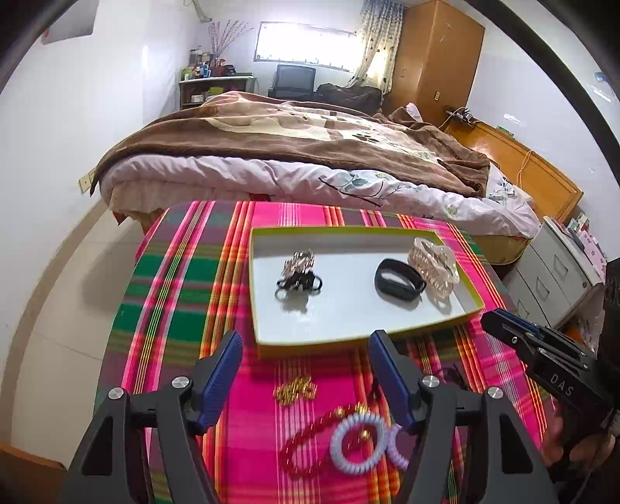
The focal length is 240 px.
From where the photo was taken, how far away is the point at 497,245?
31.07 inches

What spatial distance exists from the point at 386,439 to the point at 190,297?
0.236m

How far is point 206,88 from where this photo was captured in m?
1.768

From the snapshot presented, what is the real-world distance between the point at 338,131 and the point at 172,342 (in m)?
1.201

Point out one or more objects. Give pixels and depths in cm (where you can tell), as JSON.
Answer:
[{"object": "shallow green-rimmed tray", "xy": [267, 349], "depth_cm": 18.7}, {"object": "clear chunky chain bracelet", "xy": [432, 268]}, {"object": "black band", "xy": [399, 280]}, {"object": "plaid cloth", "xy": [186, 279], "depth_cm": 24.9}, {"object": "red bead strand", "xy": [310, 442]}, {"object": "pale coil hair tie", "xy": [359, 442]}]

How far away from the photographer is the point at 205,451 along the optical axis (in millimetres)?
135

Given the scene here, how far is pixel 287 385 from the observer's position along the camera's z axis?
190mm

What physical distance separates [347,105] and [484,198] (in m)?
1.742

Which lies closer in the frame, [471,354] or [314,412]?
[314,412]

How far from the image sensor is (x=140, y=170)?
0.500 meters

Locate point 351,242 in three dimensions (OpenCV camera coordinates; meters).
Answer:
(0.061, -0.040, 0.322)

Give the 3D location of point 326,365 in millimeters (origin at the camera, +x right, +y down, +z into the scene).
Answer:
(17, 87, 210)

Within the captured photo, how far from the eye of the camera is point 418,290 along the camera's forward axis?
262 mm

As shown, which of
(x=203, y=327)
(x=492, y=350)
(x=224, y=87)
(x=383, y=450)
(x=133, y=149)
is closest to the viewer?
(x=383, y=450)

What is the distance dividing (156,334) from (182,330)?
0.029 meters

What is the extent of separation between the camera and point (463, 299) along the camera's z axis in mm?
282

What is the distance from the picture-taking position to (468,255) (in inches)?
14.89

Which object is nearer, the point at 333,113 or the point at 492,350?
the point at 492,350
